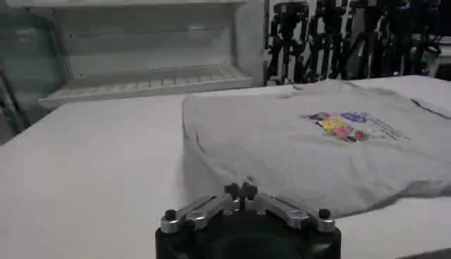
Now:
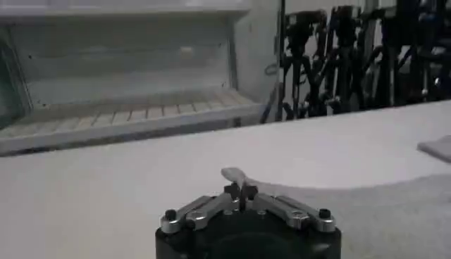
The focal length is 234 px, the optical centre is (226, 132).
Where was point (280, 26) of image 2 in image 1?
[266, 16]
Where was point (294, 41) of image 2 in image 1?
[284, 26]
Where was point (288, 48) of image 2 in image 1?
[279, 32]
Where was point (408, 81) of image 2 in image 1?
[387, 65]
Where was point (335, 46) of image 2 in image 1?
[320, 32]
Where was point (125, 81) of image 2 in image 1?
[144, 57]
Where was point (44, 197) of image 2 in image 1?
[112, 118]
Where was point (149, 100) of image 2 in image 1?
[163, 73]
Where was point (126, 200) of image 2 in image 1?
[157, 120]
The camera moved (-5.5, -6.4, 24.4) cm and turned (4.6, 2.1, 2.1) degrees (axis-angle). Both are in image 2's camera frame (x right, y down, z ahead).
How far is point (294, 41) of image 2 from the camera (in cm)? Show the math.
Match in image 1: (284, 26)
Lens distortion: small
With the camera's turn undone = (284, 26) rotated by (-4.6, -2.1, -2.1) degrees = (270, 47)
Disparity in x = 270 - 294 = -24 px
Pixels from centre = 270 - 226 = 44 px
Depth = (focal length · move right - pixels from centre · move ahead) / disparity = (234 · (-5.5) - 44 · 24.4) / (-24) = (-1287 - 1073.6) / (-24) = -2360.6 / (-24) = 98.4 cm
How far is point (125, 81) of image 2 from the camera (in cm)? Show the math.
Match in image 1: (144, 57)
Lens distortion: small
With the camera's turn undone = (144, 57) rotated by (-4.6, -2.1, -2.1) degrees = (134, 80)
Disparity in x = 134 - 125 = 9 px, too small to triangulate
Depth by eye ≈ 106.6 cm
